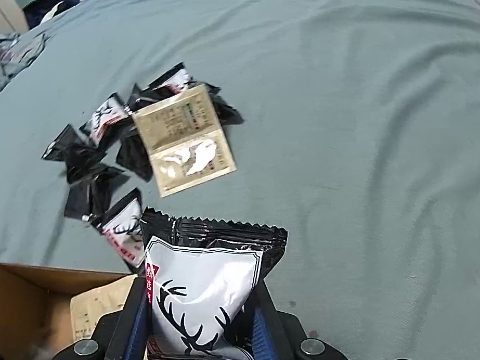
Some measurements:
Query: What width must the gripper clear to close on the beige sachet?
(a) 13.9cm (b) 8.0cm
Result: (b) 8.0cm
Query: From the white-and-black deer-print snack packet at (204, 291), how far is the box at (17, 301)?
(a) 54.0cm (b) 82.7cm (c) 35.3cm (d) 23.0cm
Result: (d) 23.0cm
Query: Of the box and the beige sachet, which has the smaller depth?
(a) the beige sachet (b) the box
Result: (b) the box
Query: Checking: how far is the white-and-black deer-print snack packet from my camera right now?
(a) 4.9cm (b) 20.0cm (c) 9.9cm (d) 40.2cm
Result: (c) 9.9cm
